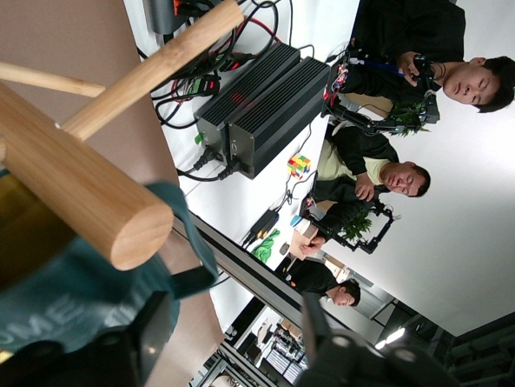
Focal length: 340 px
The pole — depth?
Approx. 9.6cm
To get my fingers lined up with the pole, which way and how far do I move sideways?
Left by 3.3cm
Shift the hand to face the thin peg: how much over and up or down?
Left by 2.7cm / up by 11.1cm
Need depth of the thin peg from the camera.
Approx. 12.4cm
